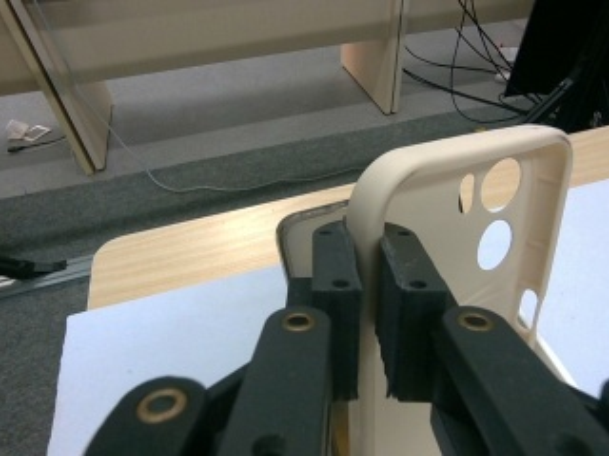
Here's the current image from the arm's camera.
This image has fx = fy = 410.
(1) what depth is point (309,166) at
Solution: roughly 154cm
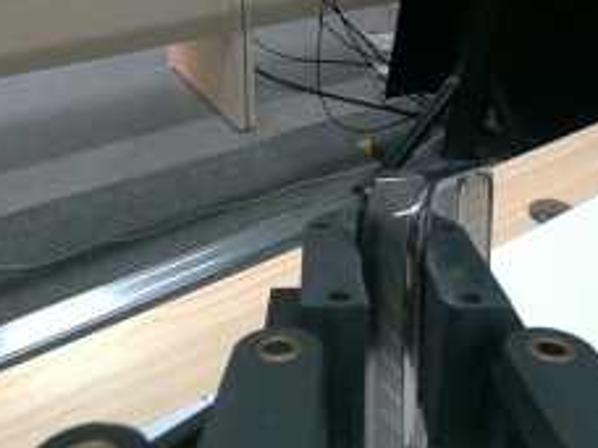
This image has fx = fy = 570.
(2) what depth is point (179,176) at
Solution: roughly 165cm
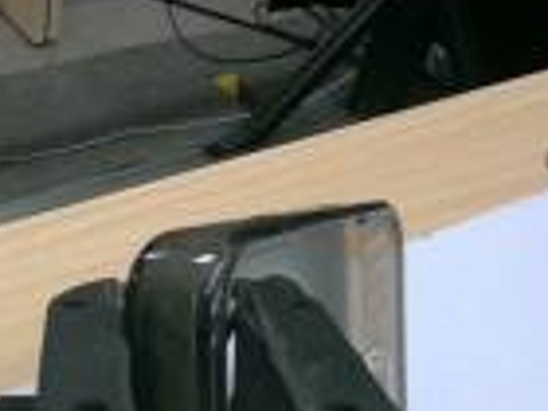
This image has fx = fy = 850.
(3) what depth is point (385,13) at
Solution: roughly 155cm
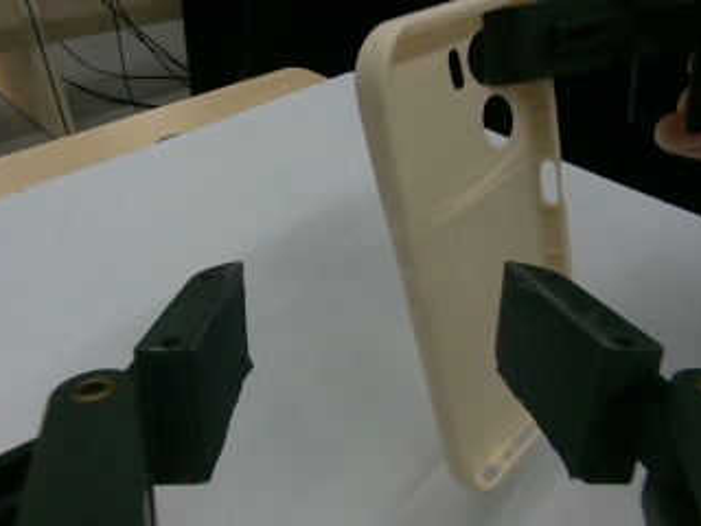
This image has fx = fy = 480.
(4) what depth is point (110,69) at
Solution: roughly 198cm
